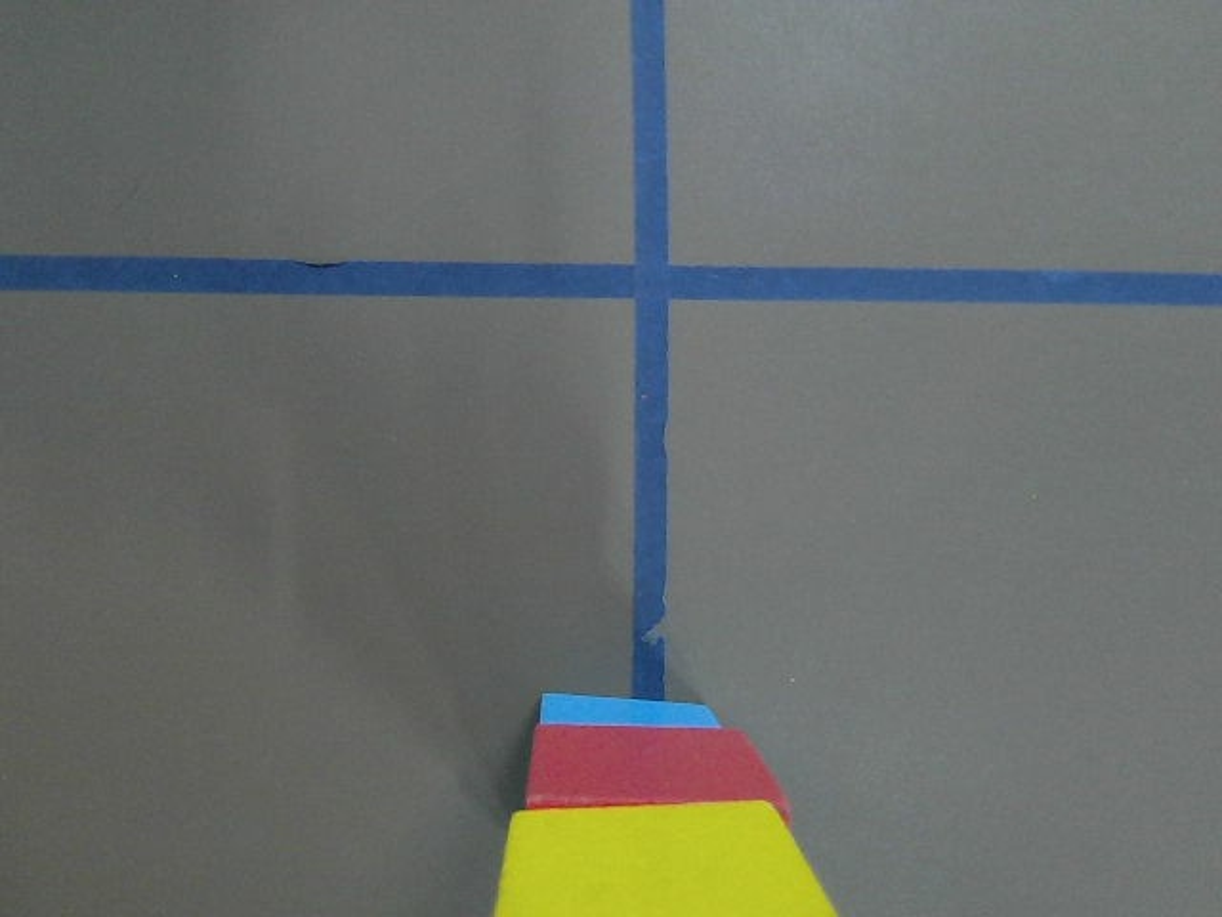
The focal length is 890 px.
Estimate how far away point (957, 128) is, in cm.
26.8
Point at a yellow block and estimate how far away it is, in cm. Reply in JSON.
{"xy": [701, 858], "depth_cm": 15.6}
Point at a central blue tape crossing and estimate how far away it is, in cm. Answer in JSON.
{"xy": [652, 373], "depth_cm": 26.3}
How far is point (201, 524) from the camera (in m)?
0.255
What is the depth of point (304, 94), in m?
0.254
